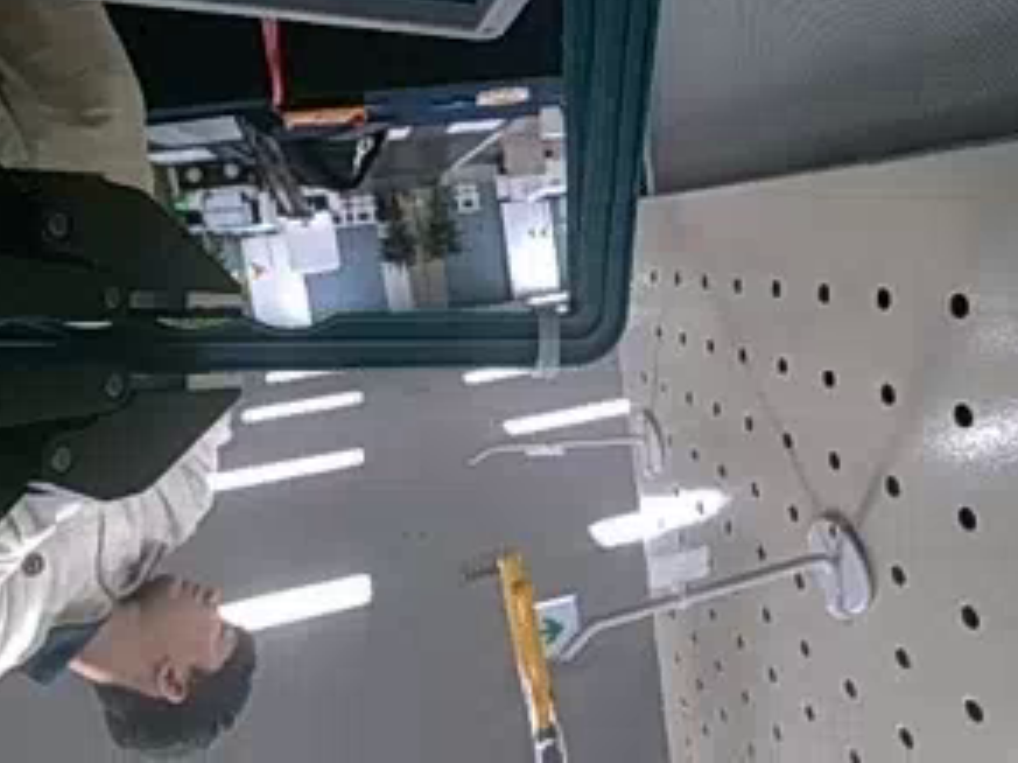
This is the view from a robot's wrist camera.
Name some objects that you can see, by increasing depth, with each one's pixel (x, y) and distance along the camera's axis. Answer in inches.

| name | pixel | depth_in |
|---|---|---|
| metal pegboard hook | [837, 558] | 10.2 |
| ceiling light | [351, 593] | 137.7 |
| ceiling light | [344, 460] | 167.5 |
| ceiling light | [337, 400] | 185.5 |

